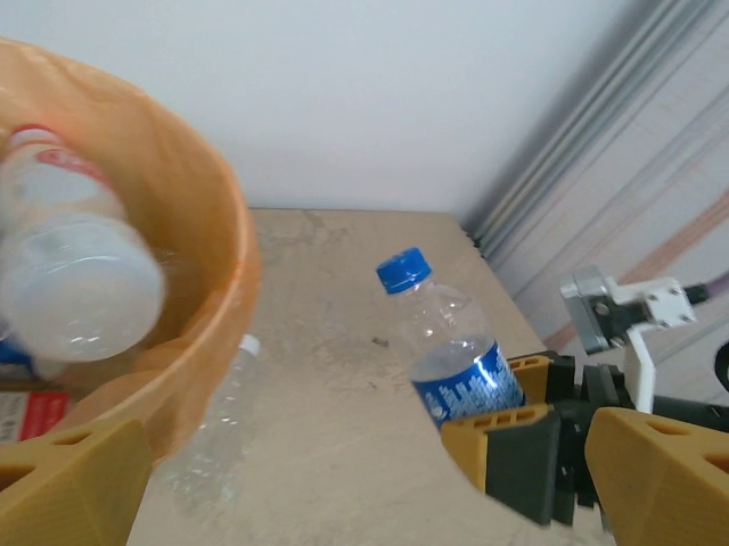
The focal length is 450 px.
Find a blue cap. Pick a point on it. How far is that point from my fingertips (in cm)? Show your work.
Where the fingertips would meet: pixel (363, 431), depth ≈ 9.4 cm
Blue cap: pixel (406, 270), depth ≈ 26.0 cm
Ahead = object depth - fingertip depth = 26.0 - 9.4 = 16.6 cm
Right of the fingertips ≈ 2.6 cm
Down from the fingertips ≈ -3.4 cm
Straight-line distance = √(ahead² + right² + down²) = √(16.6² + 2.6² + (-3.4)²) = 17.1 cm
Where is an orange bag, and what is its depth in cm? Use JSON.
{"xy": [175, 184], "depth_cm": 28.9}
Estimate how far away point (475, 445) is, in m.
0.236
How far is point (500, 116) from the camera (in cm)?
77.7
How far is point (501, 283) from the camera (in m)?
0.925
